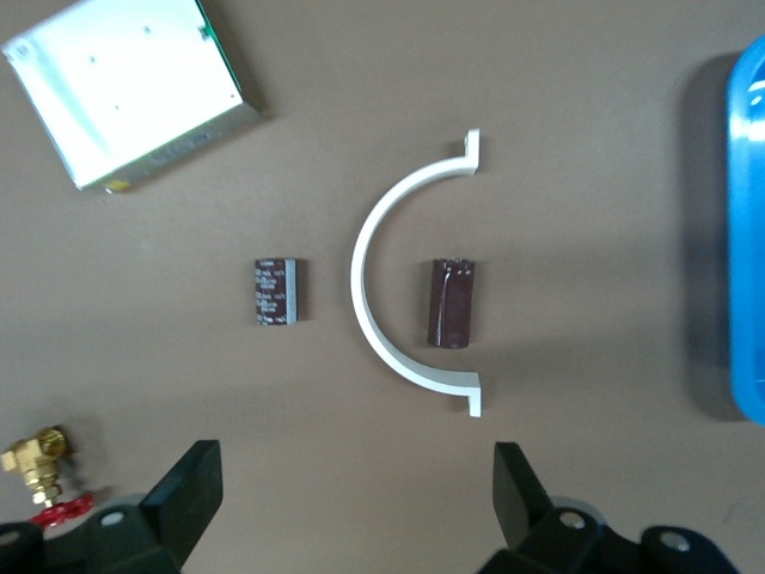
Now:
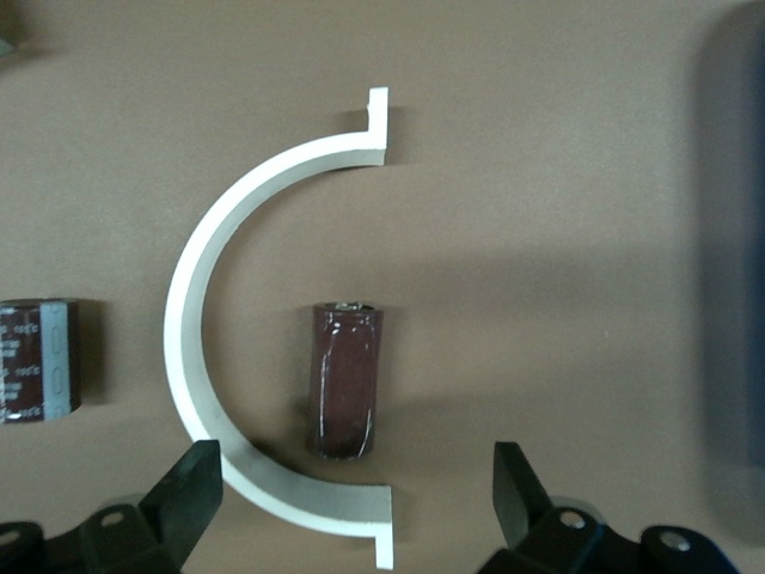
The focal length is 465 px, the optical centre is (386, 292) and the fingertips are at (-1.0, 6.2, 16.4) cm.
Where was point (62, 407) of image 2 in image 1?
[293, 318]
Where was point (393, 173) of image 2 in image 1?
[480, 178]
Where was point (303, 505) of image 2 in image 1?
[425, 376]
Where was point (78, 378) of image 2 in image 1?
[297, 303]
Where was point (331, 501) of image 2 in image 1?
[442, 376]
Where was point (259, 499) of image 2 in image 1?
[401, 370]
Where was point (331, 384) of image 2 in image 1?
[446, 304]
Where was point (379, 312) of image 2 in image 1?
[472, 263]
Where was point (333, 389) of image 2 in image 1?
[446, 306]
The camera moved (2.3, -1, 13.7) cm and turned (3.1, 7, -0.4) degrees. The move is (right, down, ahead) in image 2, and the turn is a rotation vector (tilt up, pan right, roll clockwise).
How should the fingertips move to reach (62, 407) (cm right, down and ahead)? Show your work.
Same point in image 1: (293, 318)
Lens distortion: small
Without the rotation = (293, 318) rotated by (-3.1, -7, 0.4) degrees = (231, 344)
Disparity in x = 231 − 62 = 169 px
Pixels from centre = 231 − 386 = -155 px
Depth = (focal length × move right − pixels from centre × move ahead) / disparity = (465 × 2.3 − (-155) × 13.7) / 169 = (1069.5 − (-2123.5)) / 169 = 3193 / 169 = 18.9 cm
Right of the camera = (x − centre x) × depth / focal length = (62 − 386) × 18.9 / 465 = -13.2 cm
Down from the camera = (y − centre y) × depth / focal length = (407 − 292) × 18.9 / 465 = 4.7 cm
Offset = (right, down, depth) − fingertips = (-13.2, 4.7, 18.9) − (-1.0, 6.2, 16.4) = (-12.2, -1.5, 2.5) cm
Would closing now pinch that exact spot? no
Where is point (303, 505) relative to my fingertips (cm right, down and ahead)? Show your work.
Same point in image 1: (425, 376)
Lens distortion: small
Without the rotation = (425, 376) rotated by (-3.1, -7, 0.4) degrees = (368, 402)
Disparity in y = 402 − 505 = -103 px
Pixels from centre = 402 − 292 = 110 px
Depth = (focal length × move down − pixels from centre × move ahead) / disparity = (465 × (-1) − 110 × 13.7) / (-103) = (-465 − 1507) / (-103) = -1972 / (-103) = 19.1 cm
Right of the camera = (x − centre x) × depth / focal length = (303 − 386) × 19.1 / 465 = -3.4 cm
Down from the camera = (y − centre y) × depth / focal length = (505 − 292) × 19.1 / 465 = 8.7 cm
Offset = (right, down, depth) − fingertips = (-3.4, 8.7, 19.1) − (-1.0, 6.2, 16.4) = (-2.4, 2.5, 2.7) cm
Would closing now pinch that exact spot? no
